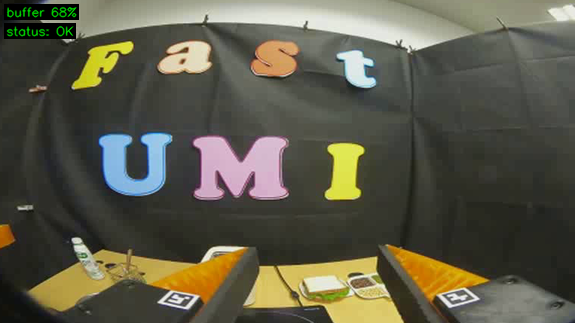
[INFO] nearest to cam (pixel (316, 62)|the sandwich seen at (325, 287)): the sandwich seen at (325, 287)
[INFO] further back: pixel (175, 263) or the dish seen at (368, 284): pixel (175, 263)
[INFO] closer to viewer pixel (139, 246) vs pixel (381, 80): pixel (139, 246)
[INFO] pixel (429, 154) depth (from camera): 803 mm
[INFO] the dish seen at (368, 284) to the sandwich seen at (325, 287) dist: 146 mm
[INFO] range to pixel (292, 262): 800 mm
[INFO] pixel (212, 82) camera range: 791 mm
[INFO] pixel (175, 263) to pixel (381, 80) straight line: 1252 mm
